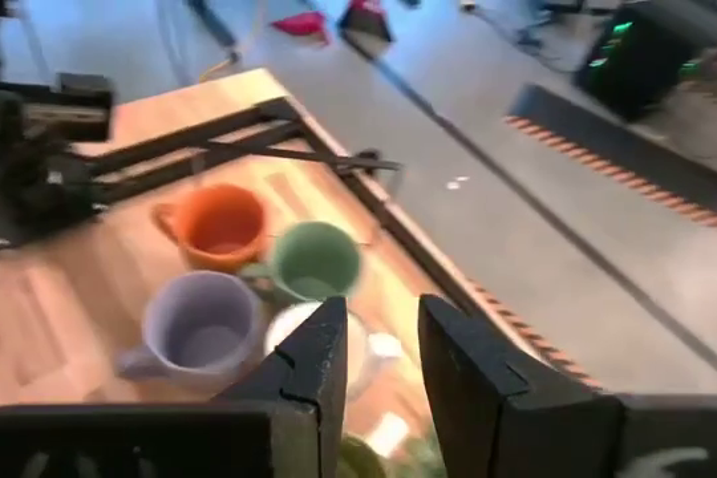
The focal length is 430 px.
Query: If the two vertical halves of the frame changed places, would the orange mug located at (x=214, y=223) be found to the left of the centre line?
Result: no
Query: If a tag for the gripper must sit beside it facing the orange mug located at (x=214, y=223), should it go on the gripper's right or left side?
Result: left
